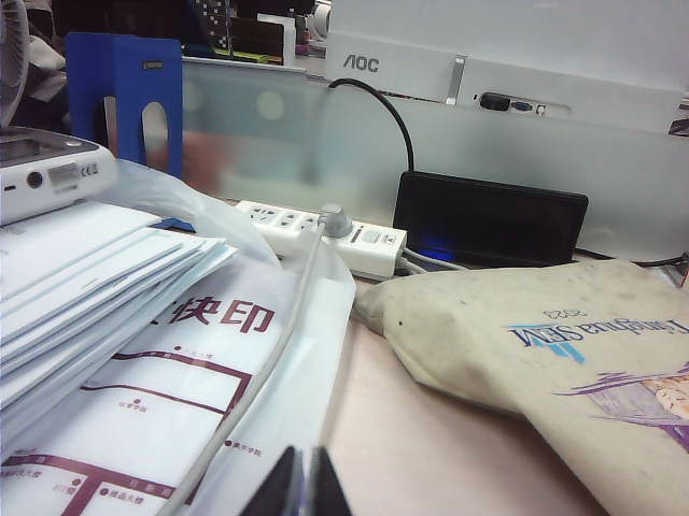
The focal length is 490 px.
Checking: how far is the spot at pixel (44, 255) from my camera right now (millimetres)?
322
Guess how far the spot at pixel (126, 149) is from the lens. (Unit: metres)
0.51
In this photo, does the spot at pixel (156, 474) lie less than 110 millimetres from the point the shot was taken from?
No.
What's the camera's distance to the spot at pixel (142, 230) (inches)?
15
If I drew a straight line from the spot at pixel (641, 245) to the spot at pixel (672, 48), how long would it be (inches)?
11
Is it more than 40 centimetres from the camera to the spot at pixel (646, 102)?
Yes.
